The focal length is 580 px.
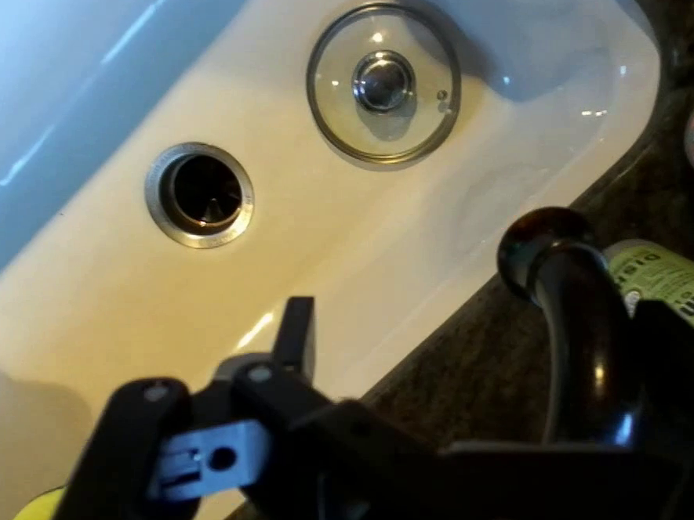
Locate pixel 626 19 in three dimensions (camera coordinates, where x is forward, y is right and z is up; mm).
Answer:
(397, 195, 168)

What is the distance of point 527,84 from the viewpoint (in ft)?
1.781

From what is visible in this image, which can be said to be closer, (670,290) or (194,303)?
(670,290)

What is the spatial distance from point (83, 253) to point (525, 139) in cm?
48.0

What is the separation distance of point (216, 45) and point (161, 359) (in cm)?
34.9

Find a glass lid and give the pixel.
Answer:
[384, 83]

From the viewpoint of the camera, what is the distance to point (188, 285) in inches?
25.35

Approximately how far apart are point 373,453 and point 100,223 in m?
0.604

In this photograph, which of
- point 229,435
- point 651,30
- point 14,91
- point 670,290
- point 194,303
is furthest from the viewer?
point 194,303

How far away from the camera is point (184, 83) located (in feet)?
1.923

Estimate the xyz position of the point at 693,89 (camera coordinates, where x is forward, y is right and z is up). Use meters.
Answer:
(0.384, 0.235, 0.116)

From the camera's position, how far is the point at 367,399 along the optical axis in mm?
444

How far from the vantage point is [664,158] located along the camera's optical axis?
1.300ft

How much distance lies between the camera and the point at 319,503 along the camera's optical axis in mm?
100

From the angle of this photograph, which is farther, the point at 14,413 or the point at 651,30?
the point at 14,413

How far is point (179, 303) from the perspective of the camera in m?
0.648

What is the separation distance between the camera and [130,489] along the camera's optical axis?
85mm

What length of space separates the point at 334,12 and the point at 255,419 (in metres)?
0.534
